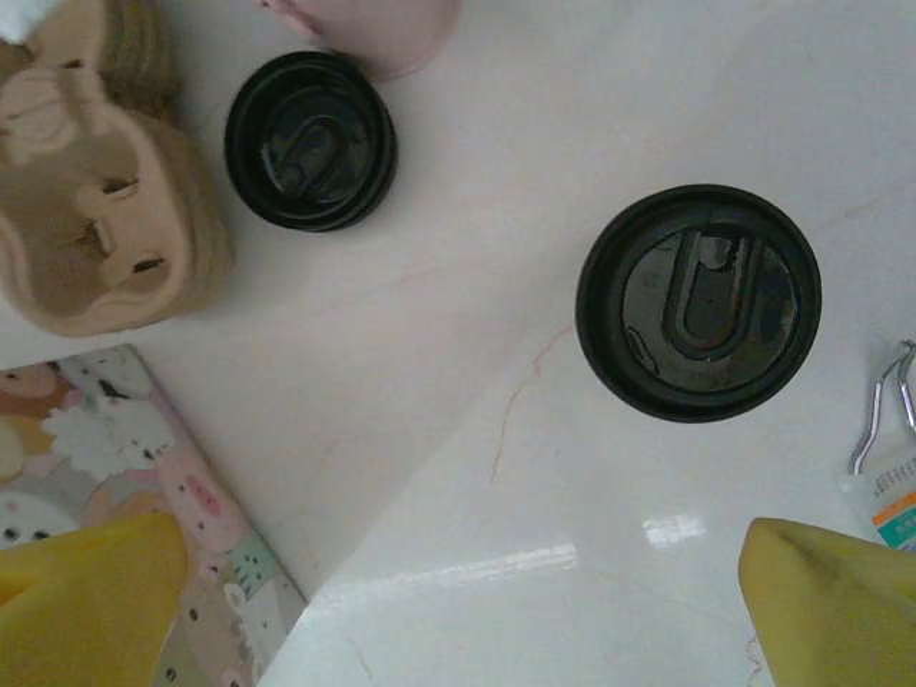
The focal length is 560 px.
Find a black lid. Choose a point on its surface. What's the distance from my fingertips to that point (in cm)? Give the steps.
Where the fingertips would meet: at (463, 544), depth ≈ 9.4 cm
Black lid: at (697, 304), depth ≈ 19.7 cm
Ahead = object depth - fingertip depth = 19.7 - 9.4 = 10.3 cm
Right of the fingertips ≈ 8.4 cm
Down from the fingertips ≈ -4.7 cm
Straight-line distance = √(ahead² + right² + down²) = √(10.3² + 8.4² + (-4.7)²) = 14.1 cm
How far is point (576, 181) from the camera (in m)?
0.32
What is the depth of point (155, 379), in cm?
35.9
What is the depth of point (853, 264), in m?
0.30
